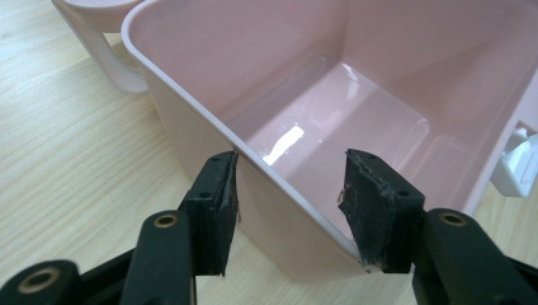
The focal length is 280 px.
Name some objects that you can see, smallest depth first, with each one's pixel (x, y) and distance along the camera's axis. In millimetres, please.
1. white plastic object: [515, 172]; 128 mm
2. pink plastic bin: [437, 90]; 254 mm

